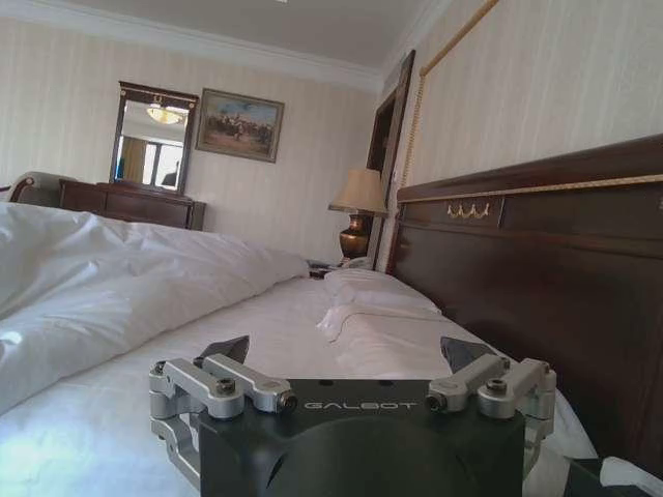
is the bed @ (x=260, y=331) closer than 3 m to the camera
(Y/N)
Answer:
Y.
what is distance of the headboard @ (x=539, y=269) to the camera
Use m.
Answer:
1.05 m or so.
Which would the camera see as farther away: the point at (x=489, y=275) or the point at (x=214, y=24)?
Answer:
The point at (x=214, y=24) is further away.
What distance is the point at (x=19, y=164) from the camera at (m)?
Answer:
Approximately 3.89 m.
